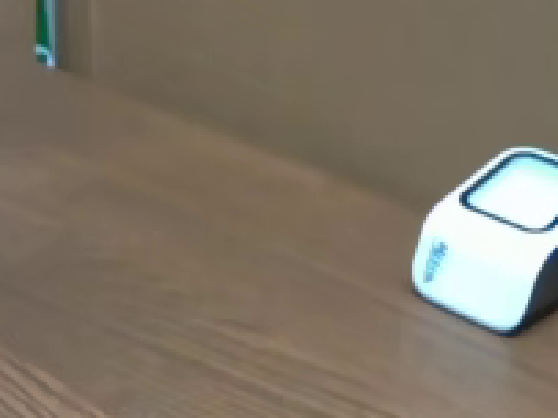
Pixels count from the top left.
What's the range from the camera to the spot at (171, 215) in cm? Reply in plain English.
The spot at (171, 215) lies at roughly 69.7 centimetres from the camera.
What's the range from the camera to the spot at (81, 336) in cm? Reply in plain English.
The spot at (81, 336) lies at roughly 51.8 centimetres from the camera.
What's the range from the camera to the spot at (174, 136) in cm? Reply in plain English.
The spot at (174, 136) lies at roughly 88.6 centimetres from the camera.
